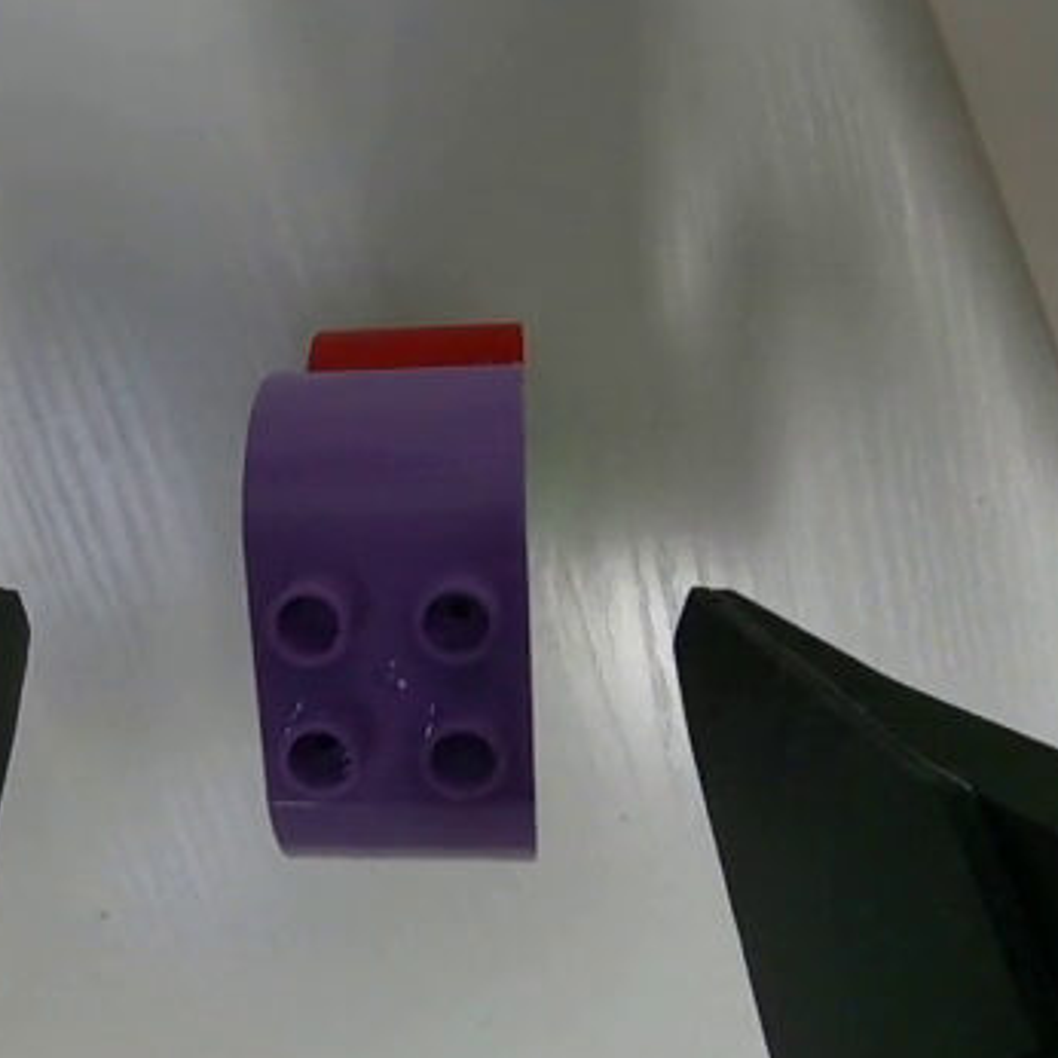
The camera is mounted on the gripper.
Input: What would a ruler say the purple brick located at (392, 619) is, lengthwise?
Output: 7.3 cm.
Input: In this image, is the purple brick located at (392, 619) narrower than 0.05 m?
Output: Yes
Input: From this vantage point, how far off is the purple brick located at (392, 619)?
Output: The camera is 13.4 cm from the purple brick located at (392, 619).
